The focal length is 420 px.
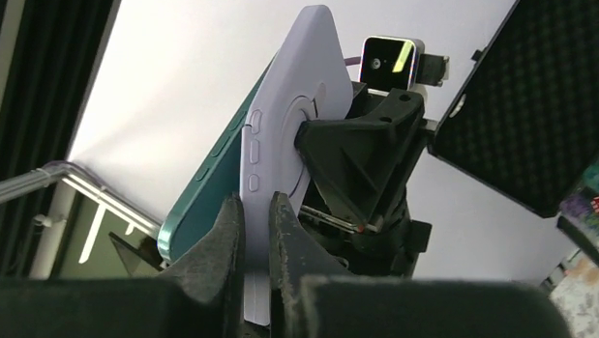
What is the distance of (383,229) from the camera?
12.93 inches

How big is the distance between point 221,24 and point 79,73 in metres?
2.148

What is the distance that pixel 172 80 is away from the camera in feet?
2.726

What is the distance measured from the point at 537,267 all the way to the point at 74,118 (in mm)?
2670

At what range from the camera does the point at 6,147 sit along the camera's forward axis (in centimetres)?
223.1

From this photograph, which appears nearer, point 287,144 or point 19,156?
point 287,144

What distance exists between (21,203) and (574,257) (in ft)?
9.972

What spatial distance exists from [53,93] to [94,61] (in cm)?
32.4

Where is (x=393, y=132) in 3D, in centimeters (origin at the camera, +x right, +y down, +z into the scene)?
(5.9, -2.3, 27.0)

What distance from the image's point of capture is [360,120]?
25.3cm

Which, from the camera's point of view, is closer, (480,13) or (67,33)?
(480,13)

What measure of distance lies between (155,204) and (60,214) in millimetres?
2472

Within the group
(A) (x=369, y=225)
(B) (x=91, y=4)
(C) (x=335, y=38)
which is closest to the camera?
(C) (x=335, y=38)

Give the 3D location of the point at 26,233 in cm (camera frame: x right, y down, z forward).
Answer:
(-194.9, 46.3, 283.6)

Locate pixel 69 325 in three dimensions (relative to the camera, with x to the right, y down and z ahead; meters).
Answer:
(-0.017, 0.012, 0.031)

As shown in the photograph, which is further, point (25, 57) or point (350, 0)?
point (25, 57)

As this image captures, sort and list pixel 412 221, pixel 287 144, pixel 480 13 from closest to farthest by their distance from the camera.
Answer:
pixel 287 144 < pixel 412 221 < pixel 480 13

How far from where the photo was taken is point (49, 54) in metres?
2.260

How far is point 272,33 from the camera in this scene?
2.485ft

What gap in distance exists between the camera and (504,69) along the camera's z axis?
64.2 centimetres

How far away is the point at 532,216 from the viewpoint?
73.9 cm

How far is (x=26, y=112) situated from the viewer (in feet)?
7.135

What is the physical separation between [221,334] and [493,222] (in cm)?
78.2
